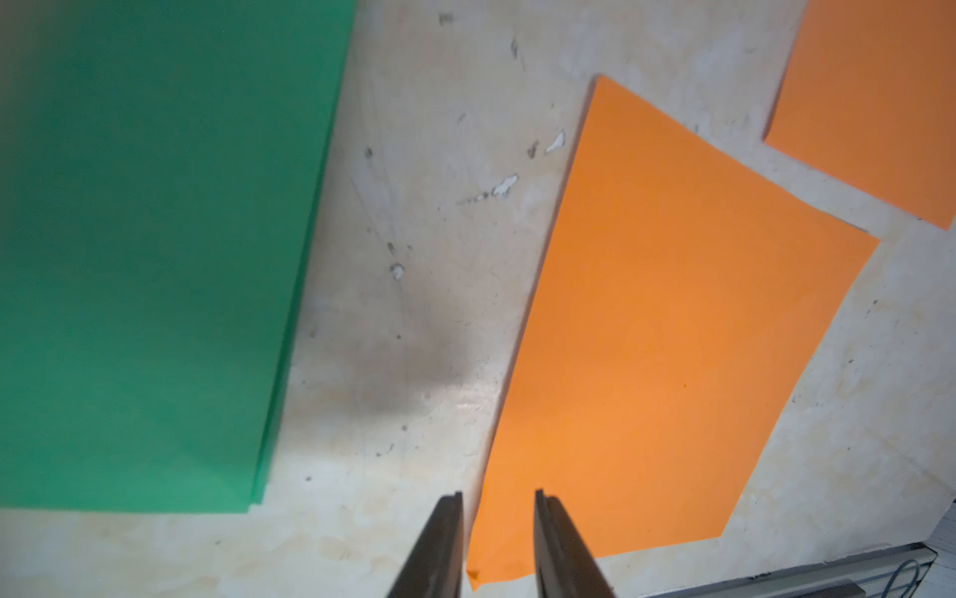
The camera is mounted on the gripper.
Question: does the orange paper @ (698, 275) fall within 0.09 m of gripper tips
Answer yes or no.
Answer: No

Question: How much lateral travel brings the tool tip in line with the green paper @ (167, 106), in metres? Use a full sentence.
Answer: Measured left/right from the fingertips, the green paper @ (167, 106) sits 0.069 m left.

Question: Camera-to-green paper @ (167, 106) range, in metres? Use a full sentence.
Answer: The distance from the camera to the green paper @ (167, 106) is 0.072 m.

